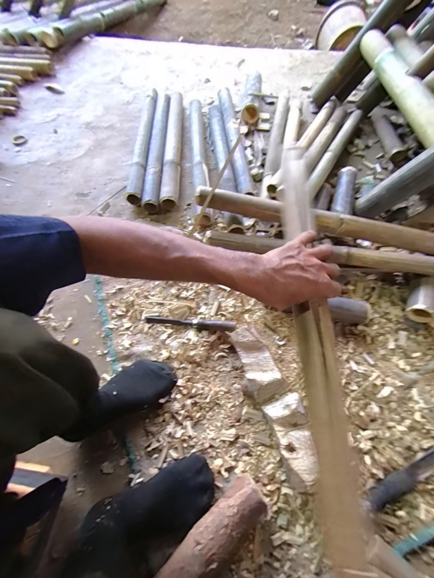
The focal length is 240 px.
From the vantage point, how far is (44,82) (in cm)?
109.8

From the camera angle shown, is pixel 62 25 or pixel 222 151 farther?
pixel 62 25

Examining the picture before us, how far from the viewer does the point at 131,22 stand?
66.90 inches

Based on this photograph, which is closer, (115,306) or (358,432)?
(358,432)

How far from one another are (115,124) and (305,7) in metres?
1.957

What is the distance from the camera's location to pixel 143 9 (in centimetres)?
167.3

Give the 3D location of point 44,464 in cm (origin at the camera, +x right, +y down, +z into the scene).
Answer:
(-35.2, 36.1, 49.7)

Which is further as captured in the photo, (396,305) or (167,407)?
(396,305)

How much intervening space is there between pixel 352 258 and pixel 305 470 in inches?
18.78

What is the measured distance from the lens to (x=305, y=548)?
0.442 metres

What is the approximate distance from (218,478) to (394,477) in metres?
0.343

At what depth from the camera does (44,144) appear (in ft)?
3.144

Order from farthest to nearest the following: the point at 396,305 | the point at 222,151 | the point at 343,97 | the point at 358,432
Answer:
the point at 343,97, the point at 222,151, the point at 396,305, the point at 358,432

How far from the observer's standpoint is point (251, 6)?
188.0 cm

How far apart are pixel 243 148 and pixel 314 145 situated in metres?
0.244

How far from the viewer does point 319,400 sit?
1.004 feet

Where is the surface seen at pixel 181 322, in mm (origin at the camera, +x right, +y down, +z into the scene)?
(-91, 86, 624)

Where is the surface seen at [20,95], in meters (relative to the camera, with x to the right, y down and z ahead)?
(-0.852, -0.838, 1.052)

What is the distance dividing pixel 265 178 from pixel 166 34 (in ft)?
6.365

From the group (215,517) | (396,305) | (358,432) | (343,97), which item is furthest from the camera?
(343,97)

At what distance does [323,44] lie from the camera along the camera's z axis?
143.3cm

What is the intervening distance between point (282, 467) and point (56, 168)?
115.1 cm

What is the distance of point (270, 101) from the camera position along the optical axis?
3.467 feet
